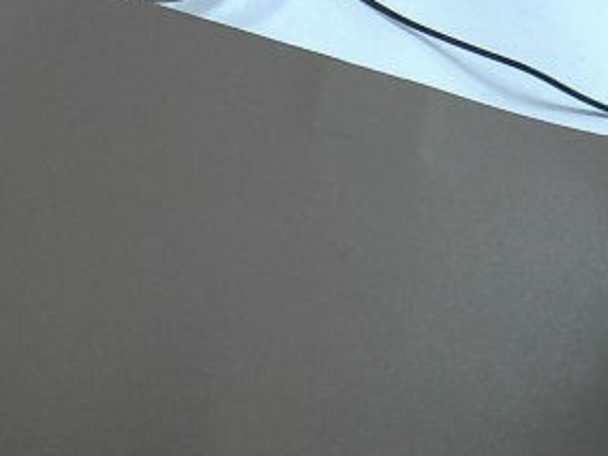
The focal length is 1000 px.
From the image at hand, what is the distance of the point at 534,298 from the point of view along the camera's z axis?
31.9cm

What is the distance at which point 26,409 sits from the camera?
258mm

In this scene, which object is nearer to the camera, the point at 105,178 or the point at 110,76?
the point at 105,178

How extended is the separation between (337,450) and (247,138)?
11.0 centimetres

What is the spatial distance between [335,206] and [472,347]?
62 millimetres

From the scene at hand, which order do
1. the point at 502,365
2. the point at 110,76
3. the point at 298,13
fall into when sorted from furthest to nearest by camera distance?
the point at 298,13
the point at 110,76
the point at 502,365

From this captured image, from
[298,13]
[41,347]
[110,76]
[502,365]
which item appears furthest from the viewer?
[298,13]

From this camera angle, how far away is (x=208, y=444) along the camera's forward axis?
0.869 feet

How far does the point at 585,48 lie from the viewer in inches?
22.01

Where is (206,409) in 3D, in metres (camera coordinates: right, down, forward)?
(-0.027, 0.050, 0.270)

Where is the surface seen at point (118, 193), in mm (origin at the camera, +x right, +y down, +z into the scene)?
(-57, -11, 303)

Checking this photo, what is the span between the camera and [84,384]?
0.27 meters

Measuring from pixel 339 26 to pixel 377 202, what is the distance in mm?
220

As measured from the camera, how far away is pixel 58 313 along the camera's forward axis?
0.28 m

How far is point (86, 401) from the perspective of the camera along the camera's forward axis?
10.36 inches

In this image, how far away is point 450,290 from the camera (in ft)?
1.03

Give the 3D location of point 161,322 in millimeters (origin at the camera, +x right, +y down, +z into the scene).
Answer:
(-41, 27, 282)

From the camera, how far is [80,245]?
290 mm

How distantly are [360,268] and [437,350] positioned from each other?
34 mm

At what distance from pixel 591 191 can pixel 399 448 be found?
0.12 metres

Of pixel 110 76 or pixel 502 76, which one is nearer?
pixel 110 76

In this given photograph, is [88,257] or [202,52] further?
[202,52]

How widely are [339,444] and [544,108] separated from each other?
0.989 feet
